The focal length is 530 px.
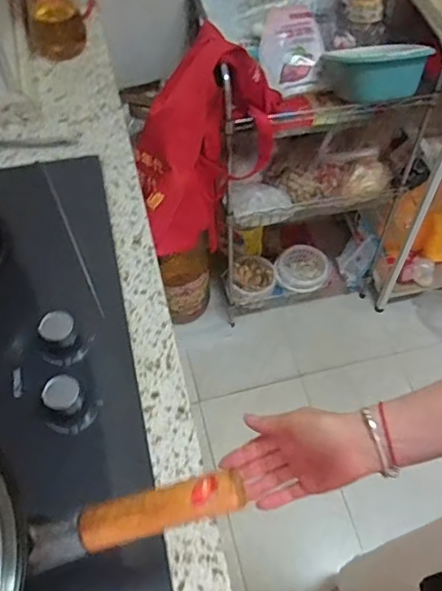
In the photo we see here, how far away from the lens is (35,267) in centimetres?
114.7

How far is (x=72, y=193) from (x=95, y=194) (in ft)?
0.155

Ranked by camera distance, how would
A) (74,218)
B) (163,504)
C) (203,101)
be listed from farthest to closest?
(74,218) > (203,101) > (163,504)

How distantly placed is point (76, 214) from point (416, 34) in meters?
0.901

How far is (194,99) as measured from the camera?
3.260 feet

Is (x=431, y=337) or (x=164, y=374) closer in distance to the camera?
(x=164, y=374)

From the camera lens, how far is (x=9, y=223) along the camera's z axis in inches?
43.27

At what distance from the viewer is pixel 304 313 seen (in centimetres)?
162.2

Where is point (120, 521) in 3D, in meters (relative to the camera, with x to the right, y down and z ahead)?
(-0.072, 0.165, 0.380)

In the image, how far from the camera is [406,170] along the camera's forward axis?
130.5 cm

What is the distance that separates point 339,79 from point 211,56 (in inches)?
13.09

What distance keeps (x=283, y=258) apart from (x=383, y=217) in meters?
0.314

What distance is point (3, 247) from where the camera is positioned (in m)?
1.111

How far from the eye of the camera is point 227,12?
1.161 m

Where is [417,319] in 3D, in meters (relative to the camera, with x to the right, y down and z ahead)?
(0.613, 0.082, 1.606)

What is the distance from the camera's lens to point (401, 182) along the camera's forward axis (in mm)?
1387

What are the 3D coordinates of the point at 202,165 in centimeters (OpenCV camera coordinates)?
(-3.3, -25.0, 108.8)

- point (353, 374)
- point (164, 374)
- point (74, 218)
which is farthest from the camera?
point (353, 374)

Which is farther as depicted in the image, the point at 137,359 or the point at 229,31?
the point at 229,31

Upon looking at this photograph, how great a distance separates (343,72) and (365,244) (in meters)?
0.608

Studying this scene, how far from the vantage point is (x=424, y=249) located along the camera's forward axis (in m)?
1.661

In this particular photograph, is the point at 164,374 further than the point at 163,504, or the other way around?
the point at 164,374

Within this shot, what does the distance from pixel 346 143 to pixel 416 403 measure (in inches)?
42.95
